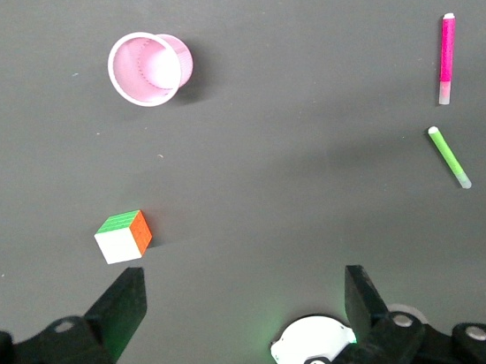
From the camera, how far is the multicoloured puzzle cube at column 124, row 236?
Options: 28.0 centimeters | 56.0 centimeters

56.0 centimeters

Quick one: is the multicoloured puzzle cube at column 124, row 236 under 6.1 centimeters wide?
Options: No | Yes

No

